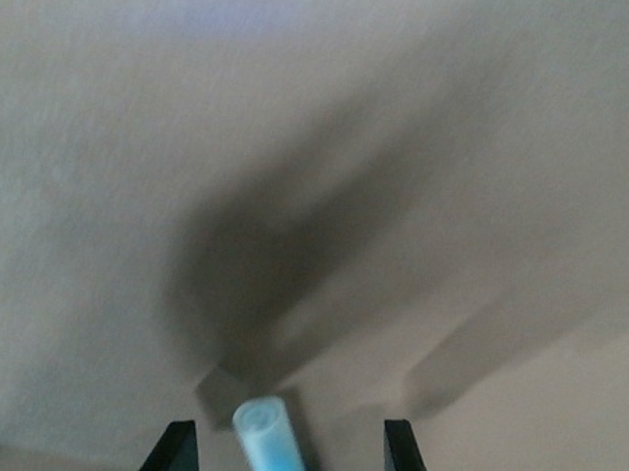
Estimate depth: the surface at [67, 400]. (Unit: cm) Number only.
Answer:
16.2
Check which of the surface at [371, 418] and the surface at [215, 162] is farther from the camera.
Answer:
surface at [371, 418]
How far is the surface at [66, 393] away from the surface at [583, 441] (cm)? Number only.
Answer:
16.7
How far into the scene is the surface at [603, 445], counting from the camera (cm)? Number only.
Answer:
17.8
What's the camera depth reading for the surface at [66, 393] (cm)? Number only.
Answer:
16.1
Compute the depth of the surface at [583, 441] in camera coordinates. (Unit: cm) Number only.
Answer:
17.7
